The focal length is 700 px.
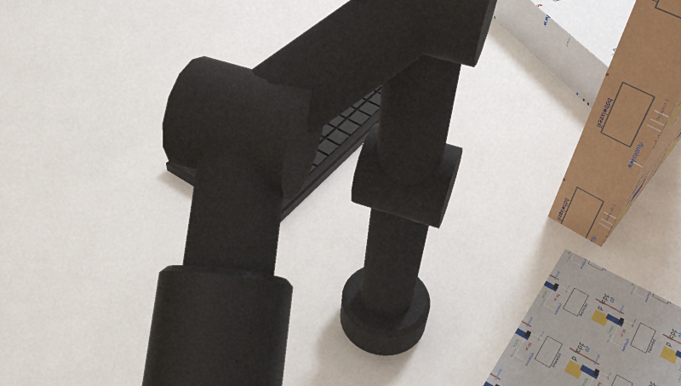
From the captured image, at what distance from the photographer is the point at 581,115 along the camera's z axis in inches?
30.74

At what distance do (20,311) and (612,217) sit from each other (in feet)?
1.688

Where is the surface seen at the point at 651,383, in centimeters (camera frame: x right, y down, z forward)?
(25.0, 15.2, 55.7)

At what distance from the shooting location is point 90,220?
643mm

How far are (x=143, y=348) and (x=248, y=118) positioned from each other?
318mm

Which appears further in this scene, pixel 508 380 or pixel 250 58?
pixel 250 58

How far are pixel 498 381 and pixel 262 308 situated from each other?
1.044ft

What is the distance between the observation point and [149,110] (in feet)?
2.460

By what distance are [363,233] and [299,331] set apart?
120 millimetres

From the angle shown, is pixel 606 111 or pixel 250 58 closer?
pixel 606 111

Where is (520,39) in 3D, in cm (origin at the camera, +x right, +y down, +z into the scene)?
(22.5, -19.1, 86.8)

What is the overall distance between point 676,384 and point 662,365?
0.018 m

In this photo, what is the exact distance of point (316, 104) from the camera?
31.9 cm

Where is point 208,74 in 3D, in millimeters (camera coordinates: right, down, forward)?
(-60, -54, 317)

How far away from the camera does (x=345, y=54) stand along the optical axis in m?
0.316

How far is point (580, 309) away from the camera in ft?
1.974

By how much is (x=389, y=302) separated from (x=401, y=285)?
0.022 m

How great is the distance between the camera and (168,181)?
68.1 centimetres

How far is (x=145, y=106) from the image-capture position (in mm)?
753

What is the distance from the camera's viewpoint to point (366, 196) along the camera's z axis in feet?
1.458
